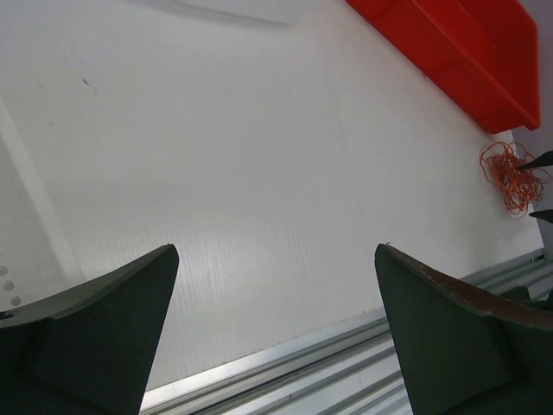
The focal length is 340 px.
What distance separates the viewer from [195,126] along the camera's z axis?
13.50 inches

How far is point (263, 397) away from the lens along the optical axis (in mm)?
324

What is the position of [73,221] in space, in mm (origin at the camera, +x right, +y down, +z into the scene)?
(-157, 3, 274)

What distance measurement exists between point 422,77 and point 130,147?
0.508m

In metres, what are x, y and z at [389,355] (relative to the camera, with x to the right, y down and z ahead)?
(0.154, 0.172, 0.412)

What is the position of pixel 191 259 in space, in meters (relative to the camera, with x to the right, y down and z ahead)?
(-0.070, 0.040, 0.315)

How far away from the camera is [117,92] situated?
12.26 inches

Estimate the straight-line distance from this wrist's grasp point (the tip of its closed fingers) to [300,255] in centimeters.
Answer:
23.0

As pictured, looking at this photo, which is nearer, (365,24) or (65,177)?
(65,177)

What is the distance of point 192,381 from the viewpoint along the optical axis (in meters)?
0.297

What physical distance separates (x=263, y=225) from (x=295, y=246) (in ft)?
0.149

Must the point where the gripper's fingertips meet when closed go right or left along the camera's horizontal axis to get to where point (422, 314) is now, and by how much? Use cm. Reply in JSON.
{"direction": "right", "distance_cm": 4.9}

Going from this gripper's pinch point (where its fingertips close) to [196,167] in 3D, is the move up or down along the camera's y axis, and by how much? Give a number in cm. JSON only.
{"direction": "up", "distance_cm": 6.7}

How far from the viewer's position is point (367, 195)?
441 millimetres

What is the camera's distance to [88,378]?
0.082m

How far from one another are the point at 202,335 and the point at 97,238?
0.126m

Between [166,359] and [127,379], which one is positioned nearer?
[127,379]

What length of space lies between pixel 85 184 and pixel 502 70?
0.867m

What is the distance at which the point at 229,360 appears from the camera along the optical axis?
0.315 meters

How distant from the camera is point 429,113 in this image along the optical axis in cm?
55.5

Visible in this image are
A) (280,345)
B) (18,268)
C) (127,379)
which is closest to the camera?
(127,379)

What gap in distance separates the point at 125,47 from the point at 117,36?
0.012 meters

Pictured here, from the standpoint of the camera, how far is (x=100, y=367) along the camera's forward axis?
8.8 centimetres

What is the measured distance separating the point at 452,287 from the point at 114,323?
95 millimetres

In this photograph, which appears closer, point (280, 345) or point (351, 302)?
point (280, 345)

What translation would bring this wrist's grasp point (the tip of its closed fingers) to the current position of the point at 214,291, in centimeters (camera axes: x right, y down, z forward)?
(-4.8, 5.4, 17.1)

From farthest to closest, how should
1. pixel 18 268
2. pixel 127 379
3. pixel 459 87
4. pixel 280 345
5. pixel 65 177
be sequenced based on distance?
pixel 459 87 → pixel 280 345 → pixel 65 177 → pixel 18 268 → pixel 127 379
